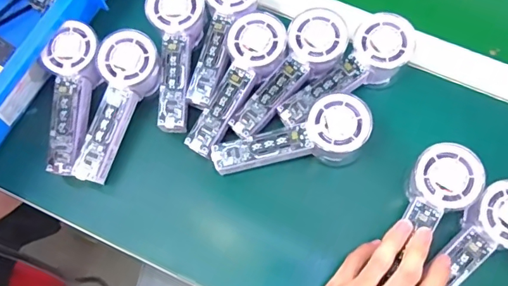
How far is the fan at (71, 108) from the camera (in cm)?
46.2
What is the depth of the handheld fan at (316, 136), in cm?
44.2
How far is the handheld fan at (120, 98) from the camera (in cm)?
46.4
